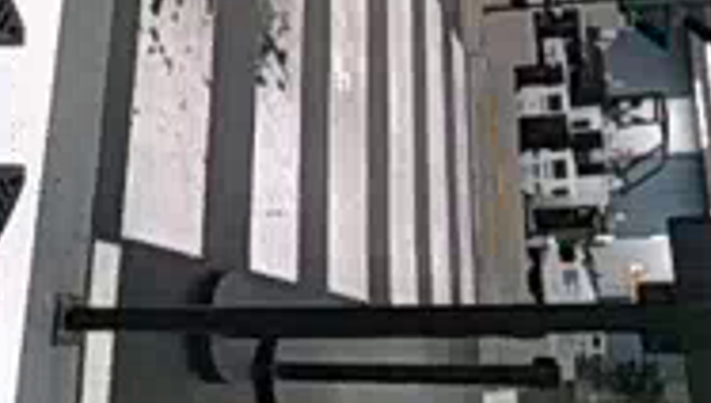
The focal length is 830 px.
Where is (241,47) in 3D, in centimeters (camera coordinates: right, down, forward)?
(-37.1, -49.8, 261.2)

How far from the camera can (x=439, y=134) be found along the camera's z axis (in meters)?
5.67

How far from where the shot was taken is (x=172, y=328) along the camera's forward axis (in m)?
1.64

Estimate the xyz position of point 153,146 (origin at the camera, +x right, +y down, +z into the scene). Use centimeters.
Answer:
(-52.0, -14.3, 208.8)

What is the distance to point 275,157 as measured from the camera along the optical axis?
2.86 meters

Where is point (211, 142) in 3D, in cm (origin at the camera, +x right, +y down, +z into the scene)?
(-42.6, -17.5, 239.3)

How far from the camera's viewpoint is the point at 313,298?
10.385 feet

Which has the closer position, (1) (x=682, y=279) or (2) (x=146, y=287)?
(1) (x=682, y=279)

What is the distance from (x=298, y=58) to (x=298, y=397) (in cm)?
122.9

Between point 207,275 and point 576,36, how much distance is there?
8.42 m

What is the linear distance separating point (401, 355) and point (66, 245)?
9.410ft

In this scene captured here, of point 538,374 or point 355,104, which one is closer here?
point 538,374

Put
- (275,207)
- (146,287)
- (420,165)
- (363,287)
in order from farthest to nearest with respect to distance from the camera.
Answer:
(420,165), (363,287), (275,207), (146,287)

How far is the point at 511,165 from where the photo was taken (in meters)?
7.95

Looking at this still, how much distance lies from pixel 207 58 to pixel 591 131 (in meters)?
8.48

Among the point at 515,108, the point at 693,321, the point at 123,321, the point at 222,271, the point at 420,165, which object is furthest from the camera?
the point at 515,108

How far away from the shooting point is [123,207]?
1.94 m

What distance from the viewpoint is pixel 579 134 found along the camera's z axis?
10.20m

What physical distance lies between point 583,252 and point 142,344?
8281 millimetres

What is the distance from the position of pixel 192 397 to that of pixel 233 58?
3.354 ft

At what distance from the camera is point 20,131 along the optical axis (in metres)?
0.49

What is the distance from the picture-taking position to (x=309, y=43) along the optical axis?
3.26 m

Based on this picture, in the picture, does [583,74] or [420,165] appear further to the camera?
[583,74]
